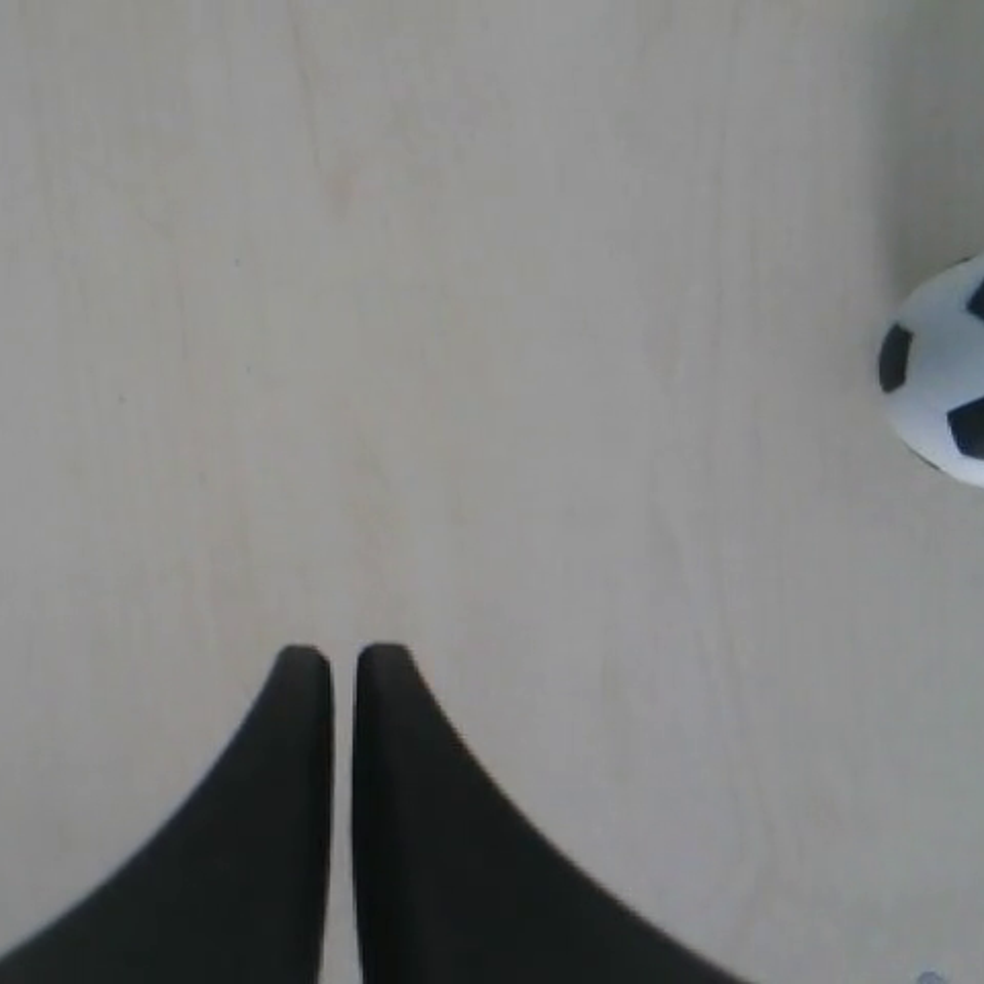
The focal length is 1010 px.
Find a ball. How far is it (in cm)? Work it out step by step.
Position in the image: (952, 370)
Edges: (943, 271), (943, 472)
Size in pixels = 472 - 271 = 201 px
Physical size ≈ 3.0 cm
Distance from the camera = focal length · physical size / size in pixels = 1010 · 3.0 / 201 = 15.1 cm
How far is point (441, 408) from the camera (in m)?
0.191
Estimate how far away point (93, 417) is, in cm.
20.7
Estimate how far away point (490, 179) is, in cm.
18.2
